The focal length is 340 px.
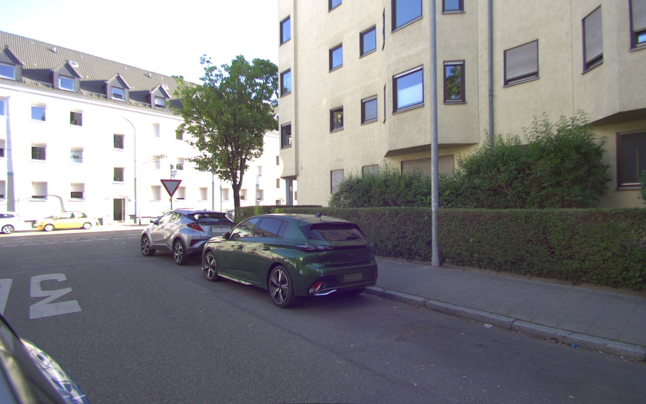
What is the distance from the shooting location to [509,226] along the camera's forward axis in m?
6.52

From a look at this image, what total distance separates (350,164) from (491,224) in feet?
26.1

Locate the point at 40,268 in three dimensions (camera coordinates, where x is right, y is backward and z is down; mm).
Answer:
(-7224, -8741, 1710)

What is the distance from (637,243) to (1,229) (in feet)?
103

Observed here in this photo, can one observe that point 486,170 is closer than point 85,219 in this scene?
Yes

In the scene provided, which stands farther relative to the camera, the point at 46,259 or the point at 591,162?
the point at 46,259

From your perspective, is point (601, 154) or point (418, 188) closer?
point (601, 154)

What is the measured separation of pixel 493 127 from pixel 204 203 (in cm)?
3265

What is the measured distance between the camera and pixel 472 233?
721 cm

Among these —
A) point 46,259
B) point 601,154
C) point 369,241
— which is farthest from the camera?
point 46,259

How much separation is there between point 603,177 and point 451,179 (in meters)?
3.06

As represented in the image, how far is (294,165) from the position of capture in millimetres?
17036

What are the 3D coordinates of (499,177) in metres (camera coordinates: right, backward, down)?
(4.20, -7.77, -0.53)

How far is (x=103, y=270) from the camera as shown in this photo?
8500 mm

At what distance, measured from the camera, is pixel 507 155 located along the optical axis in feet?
25.3

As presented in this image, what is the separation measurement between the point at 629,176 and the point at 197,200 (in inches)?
1388

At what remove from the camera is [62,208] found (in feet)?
91.3

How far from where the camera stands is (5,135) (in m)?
25.4

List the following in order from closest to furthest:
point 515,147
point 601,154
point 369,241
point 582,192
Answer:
point 369,241 < point 582,192 < point 601,154 < point 515,147

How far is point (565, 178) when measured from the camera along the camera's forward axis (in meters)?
6.84

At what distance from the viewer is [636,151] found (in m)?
7.61

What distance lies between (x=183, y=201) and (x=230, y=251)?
3200 cm

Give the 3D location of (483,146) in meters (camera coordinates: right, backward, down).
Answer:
(4.93, -10.03, -1.58)
